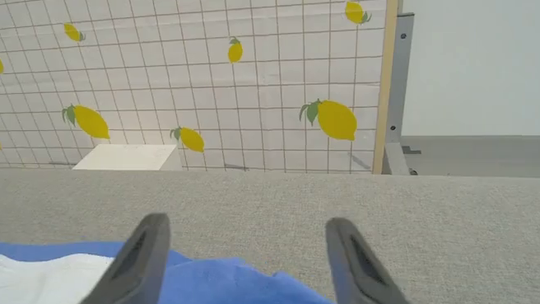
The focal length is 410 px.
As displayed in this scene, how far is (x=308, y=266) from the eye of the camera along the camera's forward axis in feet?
0.915

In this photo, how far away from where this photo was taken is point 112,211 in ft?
1.170

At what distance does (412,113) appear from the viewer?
1055mm

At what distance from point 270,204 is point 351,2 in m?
0.553

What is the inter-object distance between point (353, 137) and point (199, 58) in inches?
14.57

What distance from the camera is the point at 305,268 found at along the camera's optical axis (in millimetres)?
276

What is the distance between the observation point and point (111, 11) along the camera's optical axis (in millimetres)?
855

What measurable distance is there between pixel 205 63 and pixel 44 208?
57.1cm

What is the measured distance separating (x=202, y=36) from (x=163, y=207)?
0.574m

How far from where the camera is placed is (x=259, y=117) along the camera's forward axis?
0.918 metres

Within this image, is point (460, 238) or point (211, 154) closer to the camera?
point (460, 238)

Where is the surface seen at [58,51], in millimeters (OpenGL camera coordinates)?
(-485, 232, -918)

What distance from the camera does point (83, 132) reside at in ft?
3.331

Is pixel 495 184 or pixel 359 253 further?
pixel 495 184

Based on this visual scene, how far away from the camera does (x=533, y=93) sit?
3.239 ft

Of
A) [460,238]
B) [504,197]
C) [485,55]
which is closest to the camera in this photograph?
[460,238]

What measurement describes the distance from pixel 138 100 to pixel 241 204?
26.55 inches

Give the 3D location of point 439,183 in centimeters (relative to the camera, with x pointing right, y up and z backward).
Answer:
(15.3, -2.9, -38.3)

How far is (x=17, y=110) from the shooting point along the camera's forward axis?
3.329ft

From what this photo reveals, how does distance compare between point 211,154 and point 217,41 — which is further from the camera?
point 211,154

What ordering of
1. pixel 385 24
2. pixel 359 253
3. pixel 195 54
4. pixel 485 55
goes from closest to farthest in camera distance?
pixel 359 253 → pixel 385 24 → pixel 195 54 → pixel 485 55

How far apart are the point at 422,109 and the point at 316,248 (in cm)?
83.9

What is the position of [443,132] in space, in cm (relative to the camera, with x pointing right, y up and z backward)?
(43.0, 4.6, -106.6)
